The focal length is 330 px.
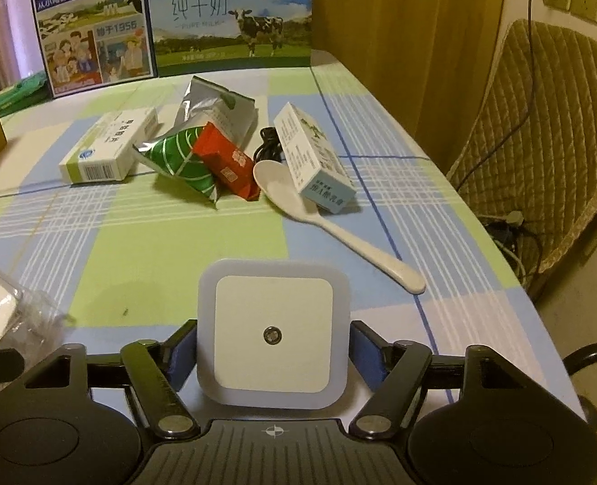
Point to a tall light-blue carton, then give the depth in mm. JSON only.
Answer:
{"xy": [313, 157], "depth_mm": 238}

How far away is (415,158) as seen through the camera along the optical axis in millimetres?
330

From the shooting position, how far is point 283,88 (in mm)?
457

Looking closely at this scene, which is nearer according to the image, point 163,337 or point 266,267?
point 266,267

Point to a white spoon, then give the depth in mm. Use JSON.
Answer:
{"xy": [320, 218], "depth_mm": 249}

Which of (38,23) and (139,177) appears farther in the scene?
(38,23)

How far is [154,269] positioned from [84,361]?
0.481 ft

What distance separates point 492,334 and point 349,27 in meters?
0.676

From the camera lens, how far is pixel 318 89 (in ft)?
1.502

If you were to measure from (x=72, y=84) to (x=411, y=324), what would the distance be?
2.153 feet

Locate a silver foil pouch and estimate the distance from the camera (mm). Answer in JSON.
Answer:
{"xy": [216, 110], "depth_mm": 295}

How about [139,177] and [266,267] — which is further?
[139,177]

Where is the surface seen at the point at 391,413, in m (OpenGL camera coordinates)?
(0.020, -0.035, -0.061)

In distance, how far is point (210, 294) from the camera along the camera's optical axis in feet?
0.400

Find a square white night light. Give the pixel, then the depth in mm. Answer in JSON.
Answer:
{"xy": [274, 335], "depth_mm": 120}

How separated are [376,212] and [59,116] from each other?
49.9 centimetres

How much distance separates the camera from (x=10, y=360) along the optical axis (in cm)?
11.8

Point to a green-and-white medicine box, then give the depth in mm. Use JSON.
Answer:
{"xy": [108, 150], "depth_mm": 278}

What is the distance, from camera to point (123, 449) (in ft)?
0.145

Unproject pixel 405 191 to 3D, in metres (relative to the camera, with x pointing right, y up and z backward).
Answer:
(0.095, 0.045, -0.287)

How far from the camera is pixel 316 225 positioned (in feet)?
0.815

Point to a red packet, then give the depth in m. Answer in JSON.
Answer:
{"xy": [228, 166], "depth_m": 0.255}

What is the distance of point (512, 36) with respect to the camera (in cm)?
53.9
